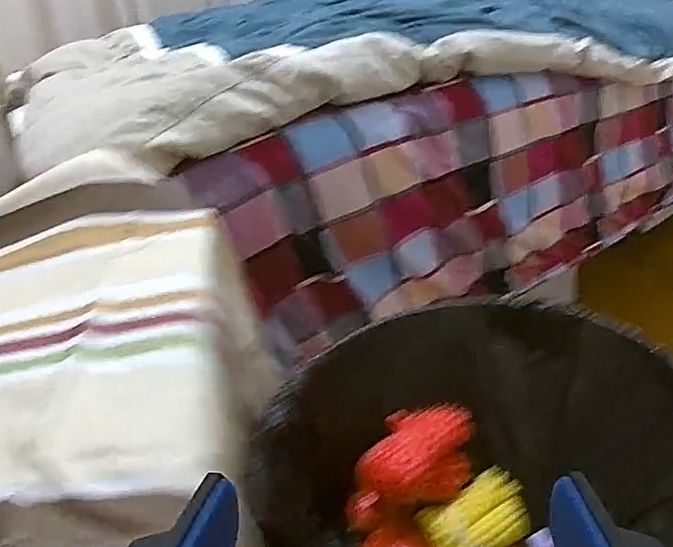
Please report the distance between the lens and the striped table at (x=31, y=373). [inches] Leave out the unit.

10.7

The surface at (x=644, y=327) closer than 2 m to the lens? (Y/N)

Y.

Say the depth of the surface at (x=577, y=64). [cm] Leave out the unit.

72.2

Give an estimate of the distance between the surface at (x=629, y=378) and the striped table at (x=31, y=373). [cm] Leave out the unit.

35.7

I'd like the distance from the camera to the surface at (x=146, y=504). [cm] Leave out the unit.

18.6

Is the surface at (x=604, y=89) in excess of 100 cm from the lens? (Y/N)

N.

